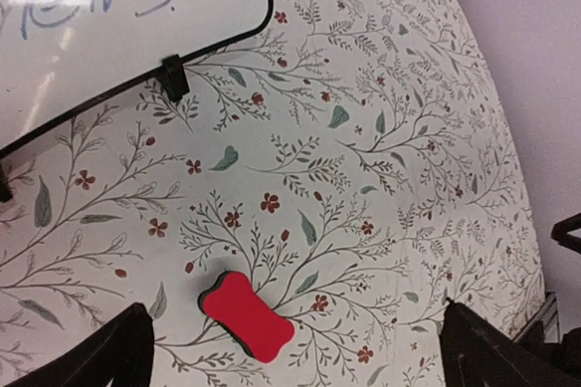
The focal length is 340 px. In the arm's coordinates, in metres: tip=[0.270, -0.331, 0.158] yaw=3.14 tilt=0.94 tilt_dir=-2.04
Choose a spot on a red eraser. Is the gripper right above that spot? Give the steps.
Red eraser: at (232, 302)
Where the gripper would land: (184, 294)
Offset right in the picture ≈ 0.029 m
Offset up in the picture ≈ -0.003 m
Picture right, in the arm's axes = (cos(yaw), sin(yaw)) = (cos(3.14), sin(3.14)) = (-1.000, 0.002)
Picture up, in the arm's axes = (-sin(yaw), cos(yaw)) = (-0.002, -1.000)
Move = offset right × picture right + offset up × picture up = 0.029 × (-1.000, 0.002) + (-0.003) × (-0.002, -1.000) = (-0.029, 0.003) m
New position = tip + move = (0.270, -0.331) + (-0.029, 0.003) = (0.241, -0.328) m
Distance to move = √((-0.029)² + 0.003²) = 0.029 m
Lined up (within 0.02 m)? 0.029 ≥ 0.02, so no
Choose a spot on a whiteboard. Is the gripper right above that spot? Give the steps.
Whiteboard: at (93, 0)
Where the gripper would land: (184, 294)
Offset right in the picture ≈ -0.098 m
Offset up in the picture ≈ 0.166 m
Picture right, in the arm's axes = (cos(yaw), sin(yaw)) = (cos(3.14), sin(3.14)) = (-1.000, 0.002)
Picture up, in the arm's axes = (-sin(yaw), cos(yaw)) = (-0.002, -1.000)
Move = offset right × picture right + offset up × picture up = -0.098 × (-1.000, 0.002) + 0.166 × (-0.002, -1.000) = (0.098, -0.166) m
New position = tip + move = (0.270, -0.331) + (0.098, -0.166) = (0.368, -0.497) m
Distance to move = √(0.098² + (-0.166)²) = 0.193 m
Lined up (within 0.02 m)? 0.193 ≥ 0.02, so no
